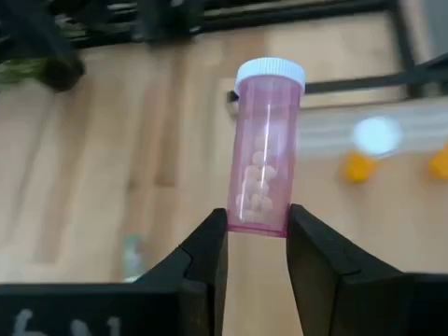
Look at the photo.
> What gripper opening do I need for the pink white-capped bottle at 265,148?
2.3 centimetres
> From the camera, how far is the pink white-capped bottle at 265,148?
10.9 centimetres
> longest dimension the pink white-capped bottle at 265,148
6.3 centimetres
